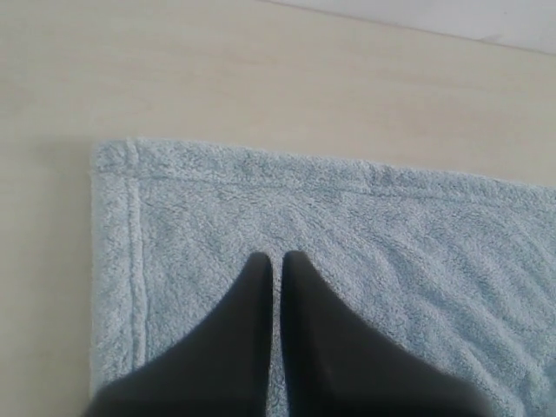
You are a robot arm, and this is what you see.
Question: From the camera, how far is the counter @ (x=260, y=77)?
(a) 101.2 cm (b) 54.3 cm (c) 29.1 cm (d) 15.6 cm
Answer: c

Question: How far off is the point at (x=29, y=175) from whoever took this picture?
(a) 21.4 cm (b) 12.5 cm
Answer: a

Question: Compute the depth of the point at (x=535, y=341) in camera coordinates.
(a) 11.3 cm (b) 17.6 cm (c) 27.5 cm
Answer: c

Question: Which is nearer to us in this shot, the point at (x=359, y=250) or the point at (x=133, y=327)?
(a) the point at (x=133, y=327) (b) the point at (x=359, y=250)
Answer: a

Question: Which is farther away in this picture, the point at (x=307, y=195) or the point at (x=432, y=78)?
(a) the point at (x=307, y=195) (b) the point at (x=432, y=78)
Answer: b

Question: What is the depth value of the point at (x=316, y=168)?
(a) 48.1 cm (b) 26.8 cm
Answer: b

